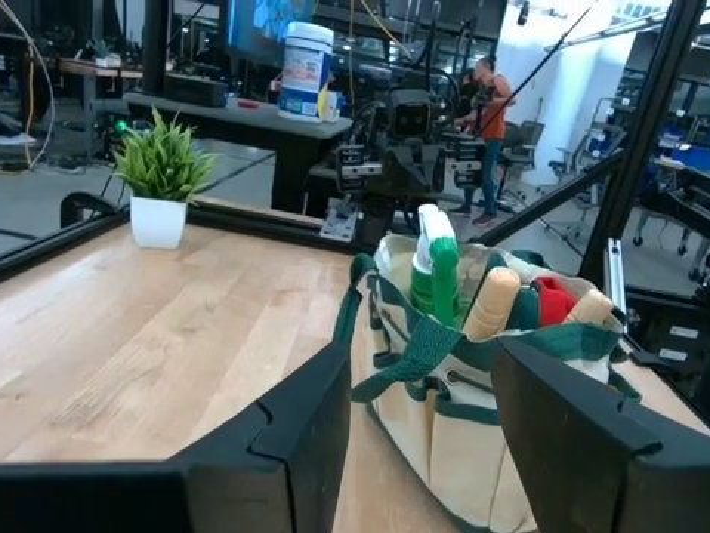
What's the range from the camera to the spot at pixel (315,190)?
1.093 metres
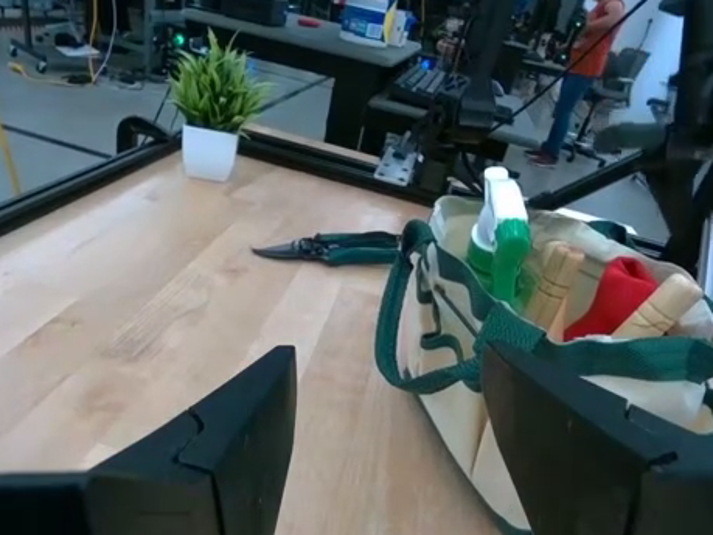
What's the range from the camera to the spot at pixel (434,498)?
0.301 metres
